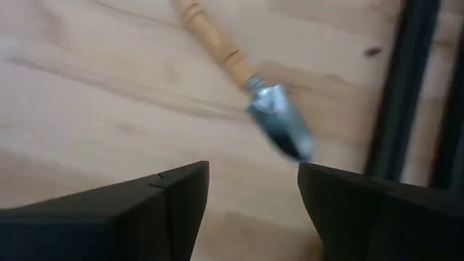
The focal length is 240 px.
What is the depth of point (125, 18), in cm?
21.4
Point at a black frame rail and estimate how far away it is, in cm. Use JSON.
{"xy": [397, 87], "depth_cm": 19.7}
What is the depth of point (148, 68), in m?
0.21
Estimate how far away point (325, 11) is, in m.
0.21
